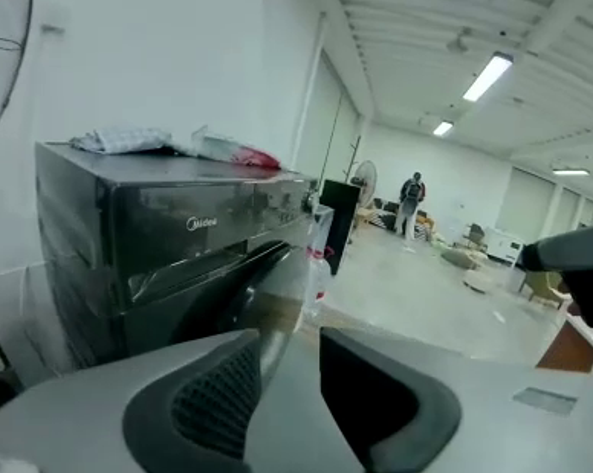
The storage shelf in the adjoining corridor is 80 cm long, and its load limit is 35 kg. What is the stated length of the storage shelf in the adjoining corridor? The storage shelf is stated to be 80 cm long.
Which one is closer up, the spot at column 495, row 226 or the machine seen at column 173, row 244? The machine seen at column 173, row 244.
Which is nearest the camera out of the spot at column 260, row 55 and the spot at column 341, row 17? The spot at column 260, row 55.
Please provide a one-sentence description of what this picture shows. The picture shows a dark Midea appliance with items resting on top of it in a large white room, with a person standing in the background and the gripper visible in the foreground.
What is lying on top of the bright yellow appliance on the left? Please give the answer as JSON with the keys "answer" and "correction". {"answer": "a folded light-coloured cloth and a red and white item", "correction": "the appliance on the left is dark, not bright yellow"}
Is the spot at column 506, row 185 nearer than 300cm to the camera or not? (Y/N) N.
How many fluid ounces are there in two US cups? There are 16 US fluid ounces in two US cups.
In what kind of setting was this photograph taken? A large, white-walled indoor room
